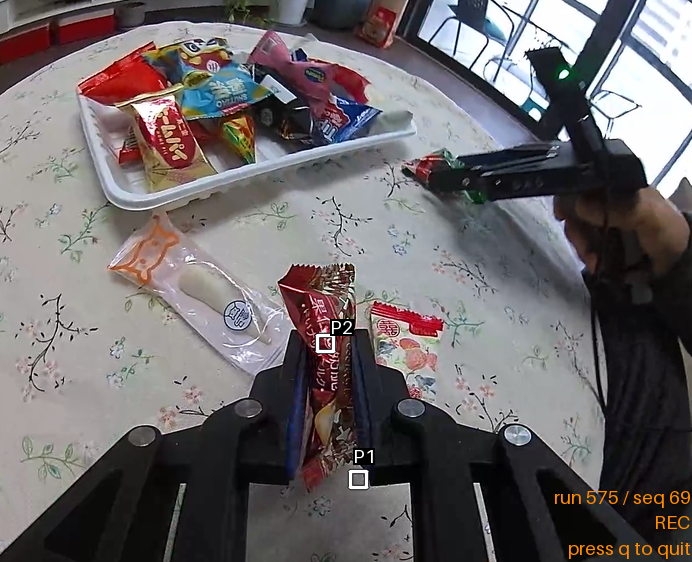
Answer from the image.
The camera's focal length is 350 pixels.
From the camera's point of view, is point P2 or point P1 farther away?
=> point P1
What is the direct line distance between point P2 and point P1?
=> 88 mm
